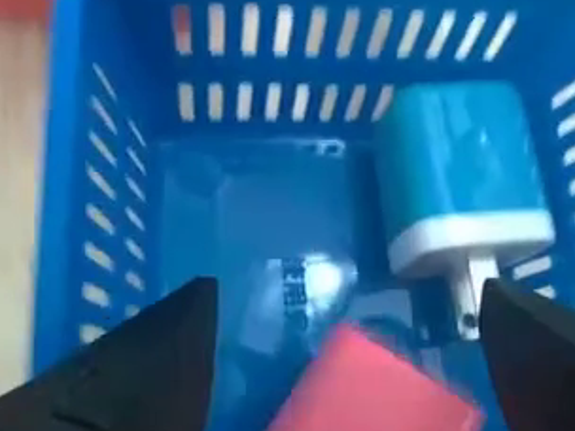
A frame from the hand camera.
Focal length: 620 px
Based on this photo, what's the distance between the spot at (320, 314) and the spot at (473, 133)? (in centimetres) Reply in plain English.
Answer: Approximately 5.8cm.
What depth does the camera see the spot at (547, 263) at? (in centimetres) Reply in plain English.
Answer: It's 14.7cm away.
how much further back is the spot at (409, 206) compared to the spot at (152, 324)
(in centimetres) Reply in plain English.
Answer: 5.1cm.
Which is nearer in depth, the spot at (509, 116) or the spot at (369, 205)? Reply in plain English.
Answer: The spot at (509, 116) is nearer.
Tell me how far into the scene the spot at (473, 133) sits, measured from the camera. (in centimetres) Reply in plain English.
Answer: Roughly 13.6cm from the viewpoint.
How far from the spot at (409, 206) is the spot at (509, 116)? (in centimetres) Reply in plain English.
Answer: Somewhere around 3.2cm.
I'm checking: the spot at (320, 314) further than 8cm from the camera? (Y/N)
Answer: Y.
